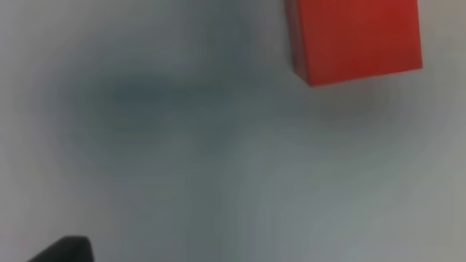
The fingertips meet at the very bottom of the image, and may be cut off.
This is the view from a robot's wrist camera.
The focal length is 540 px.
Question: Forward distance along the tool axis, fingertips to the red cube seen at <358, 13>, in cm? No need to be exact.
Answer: 8 cm more.

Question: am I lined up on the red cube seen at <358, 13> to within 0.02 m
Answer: Nope

